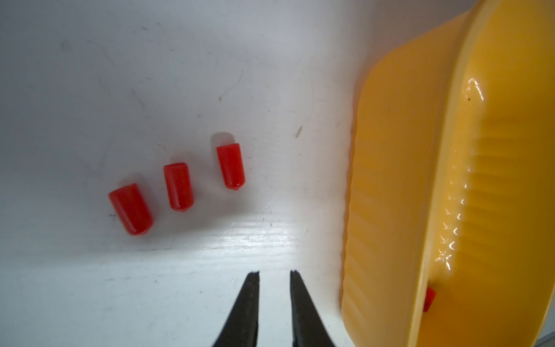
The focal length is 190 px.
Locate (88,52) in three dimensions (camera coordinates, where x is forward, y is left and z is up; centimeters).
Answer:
(8.4, 8.1, 4.8)

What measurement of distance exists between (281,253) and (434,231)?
89mm

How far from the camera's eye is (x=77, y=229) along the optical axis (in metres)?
0.094

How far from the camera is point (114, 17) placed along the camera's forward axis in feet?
0.277

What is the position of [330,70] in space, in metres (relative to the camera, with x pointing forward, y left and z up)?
(0.122, -0.035, 0.059)

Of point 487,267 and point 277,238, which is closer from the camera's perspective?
point 277,238

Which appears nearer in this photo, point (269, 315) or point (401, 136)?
point (401, 136)

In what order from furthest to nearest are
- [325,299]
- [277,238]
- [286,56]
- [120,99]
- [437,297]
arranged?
[437,297], [325,299], [277,238], [286,56], [120,99]

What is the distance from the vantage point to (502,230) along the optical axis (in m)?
0.167

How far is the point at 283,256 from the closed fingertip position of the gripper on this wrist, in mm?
43

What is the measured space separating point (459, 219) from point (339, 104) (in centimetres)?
17.3

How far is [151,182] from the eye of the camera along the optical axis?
101 millimetres

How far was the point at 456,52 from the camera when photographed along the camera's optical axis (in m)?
0.068

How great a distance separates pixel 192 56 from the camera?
0.097 meters

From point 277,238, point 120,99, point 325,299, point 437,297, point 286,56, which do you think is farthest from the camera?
point 437,297

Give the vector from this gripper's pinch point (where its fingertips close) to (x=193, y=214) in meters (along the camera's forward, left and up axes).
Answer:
(0.016, 0.047, 0.027)

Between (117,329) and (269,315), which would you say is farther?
(269,315)

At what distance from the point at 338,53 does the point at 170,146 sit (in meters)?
0.112

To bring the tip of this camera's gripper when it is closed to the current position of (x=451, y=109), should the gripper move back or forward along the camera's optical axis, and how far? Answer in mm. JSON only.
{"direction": "back", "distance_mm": 24}

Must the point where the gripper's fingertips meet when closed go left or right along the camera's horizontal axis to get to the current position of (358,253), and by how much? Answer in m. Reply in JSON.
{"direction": "right", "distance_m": 0.057}

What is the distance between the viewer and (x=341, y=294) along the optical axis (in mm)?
164

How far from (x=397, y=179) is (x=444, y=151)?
2.4 cm

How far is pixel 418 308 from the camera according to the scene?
0.286 feet

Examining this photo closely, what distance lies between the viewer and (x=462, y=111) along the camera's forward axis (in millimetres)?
167

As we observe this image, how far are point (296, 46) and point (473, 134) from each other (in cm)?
18.1

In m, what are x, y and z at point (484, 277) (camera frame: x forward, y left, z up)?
(0.178, -0.193, -0.092)

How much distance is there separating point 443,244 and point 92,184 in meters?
0.280
